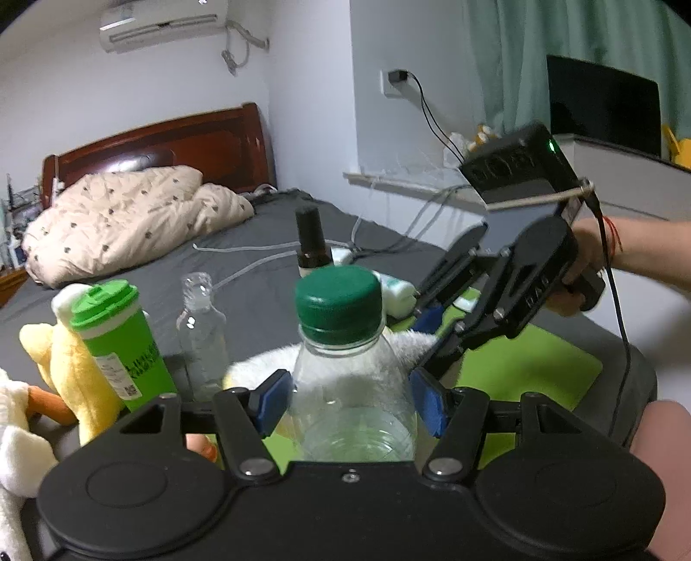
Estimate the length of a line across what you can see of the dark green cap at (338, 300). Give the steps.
Physical span: about 3.2 cm
Endpoints: (335, 265), (343, 348)
Span in the image = sqrt((343 - 335)^2 + (348 - 265)^2) = 83 px
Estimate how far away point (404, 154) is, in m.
1.09
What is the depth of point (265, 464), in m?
0.06
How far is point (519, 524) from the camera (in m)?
0.04
